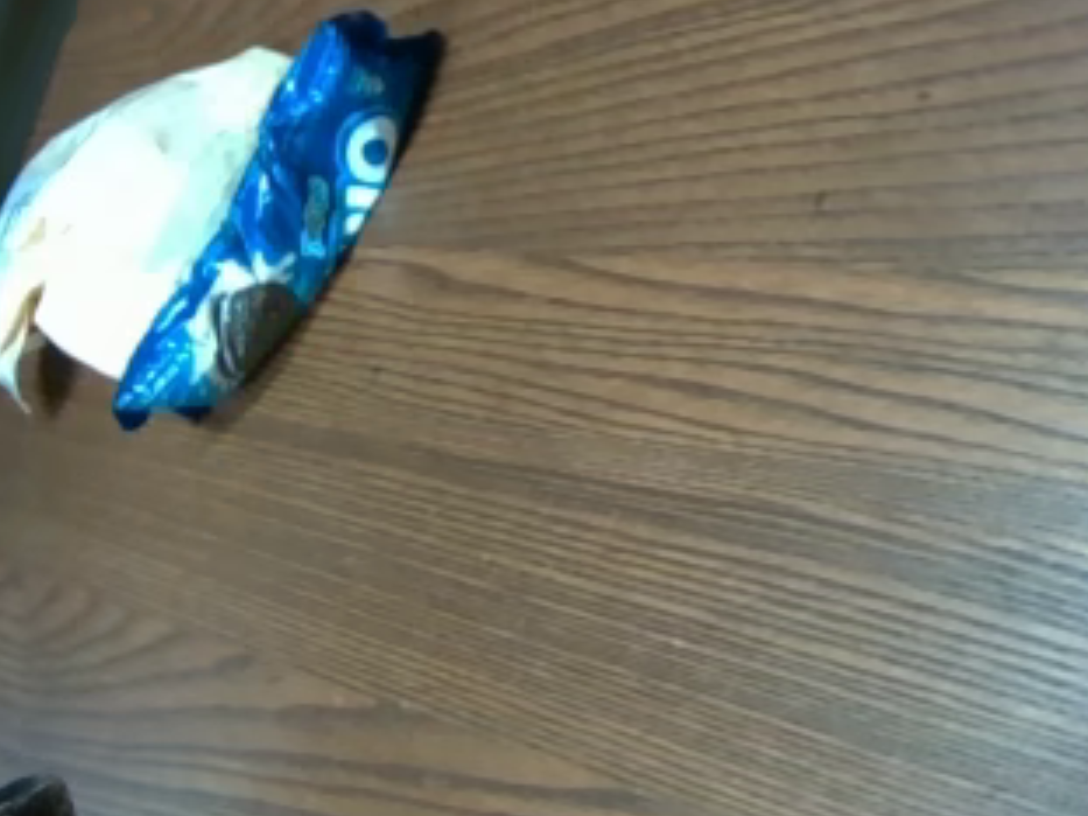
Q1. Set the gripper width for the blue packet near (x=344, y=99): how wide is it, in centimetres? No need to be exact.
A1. 4 centimetres

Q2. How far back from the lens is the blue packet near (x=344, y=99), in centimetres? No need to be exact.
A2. 42 centimetres

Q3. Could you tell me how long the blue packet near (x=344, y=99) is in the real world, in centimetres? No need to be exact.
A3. 17 centimetres

